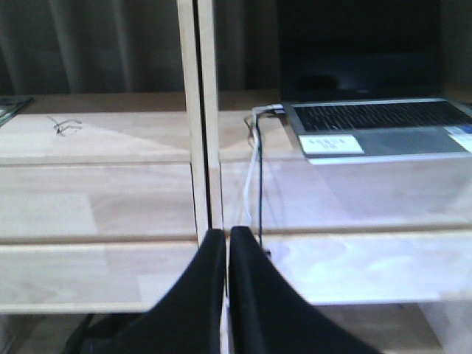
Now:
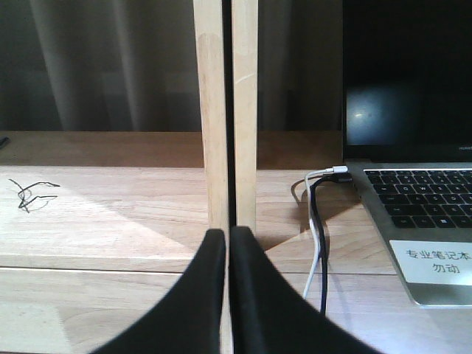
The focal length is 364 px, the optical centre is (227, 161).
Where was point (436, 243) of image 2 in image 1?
[327, 136]
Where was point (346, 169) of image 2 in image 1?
[280, 106]
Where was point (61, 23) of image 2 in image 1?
[70, 11]
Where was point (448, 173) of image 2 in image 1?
[347, 106]
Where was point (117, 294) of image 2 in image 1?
[130, 181]
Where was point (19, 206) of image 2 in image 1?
[57, 133]
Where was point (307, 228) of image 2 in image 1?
[252, 136]
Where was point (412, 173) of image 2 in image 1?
[323, 106]
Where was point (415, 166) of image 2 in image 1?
[326, 102]
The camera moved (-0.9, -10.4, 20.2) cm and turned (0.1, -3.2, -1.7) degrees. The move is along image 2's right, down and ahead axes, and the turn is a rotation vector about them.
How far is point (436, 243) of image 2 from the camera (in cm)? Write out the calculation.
Match in image 1: (327, 136)
Lens distortion: small
Without the rotation = (327, 136) rotated by (-0.1, 3.2, 1.7) degrees = (350, 140)
Shift in y = 140 - 243 = -103 px
Pixels from centre = 140 - 161 = -21 px
Depth = (focal length * move down - pixels from centre * move ahead) / shift = (364 * (-10.4) - (-21) * 20.2) / (-103) = (-3785.6 - (-424.2)) / (-103) = -3361.4 / (-103) = 32.6 cm
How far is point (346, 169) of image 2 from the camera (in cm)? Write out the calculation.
Match in image 1: (280, 106)
Lens distortion: small
Without the rotation = (280, 106) rotated by (-0.1, 3.2, 1.7) degrees = (303, 108)
Shift in y = 108 - 169 = -61 px
Pixels from centre = 108 - 161 = -53 px
Depth = (focal length * move down - pixels from centre * move ahead) / shift = (364 * (-10.4) - (-53) * 20.2) / (-61) = (-3785.6 - (-1070.6)) / (-61) = -2715 / (-61) = 44.5 cm
